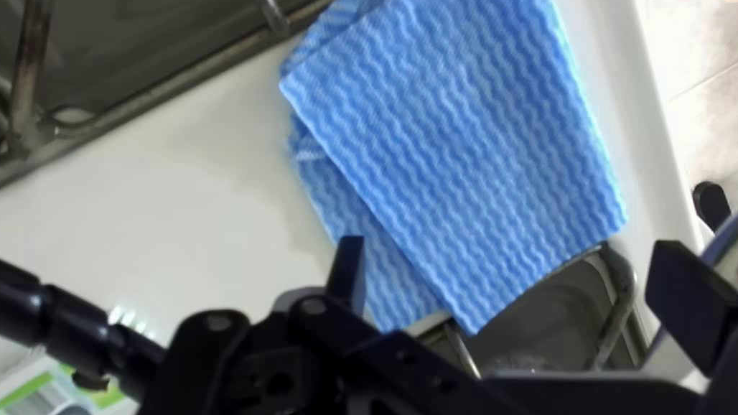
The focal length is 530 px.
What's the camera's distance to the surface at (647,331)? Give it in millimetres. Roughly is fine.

318 millimetres

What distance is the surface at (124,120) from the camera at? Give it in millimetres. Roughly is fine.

230 millimetres

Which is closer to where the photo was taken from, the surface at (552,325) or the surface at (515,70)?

the surface at (515,70)

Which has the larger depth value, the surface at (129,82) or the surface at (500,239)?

the surface at (500,239)

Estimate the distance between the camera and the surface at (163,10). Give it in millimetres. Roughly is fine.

222 millimetres

